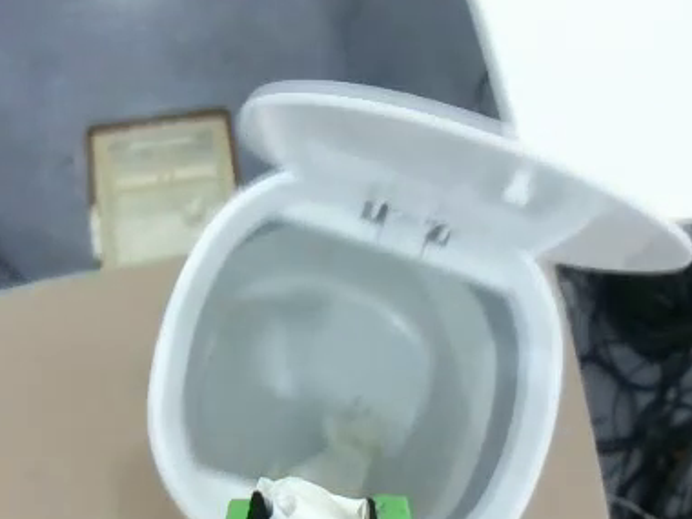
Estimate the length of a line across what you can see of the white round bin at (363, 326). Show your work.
Physical span ≈ 13.3 cm
Edges: (184, 266), (555, 407)
Apparent span = √((555 - 184)² + (407 - 266)²) = 397 px
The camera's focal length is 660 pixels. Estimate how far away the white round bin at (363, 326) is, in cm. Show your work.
Depth = focal length × physical span / apparent span = 660 × 13.3 / 397 = 22.1 cm
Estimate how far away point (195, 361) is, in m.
0.211
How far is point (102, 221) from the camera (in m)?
1.031
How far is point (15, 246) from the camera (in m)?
1.163
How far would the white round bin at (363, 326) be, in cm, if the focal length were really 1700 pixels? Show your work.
Depth = focal length × physical span / apparent span = 1700 × 13.3 / 397 = 57.0 cm
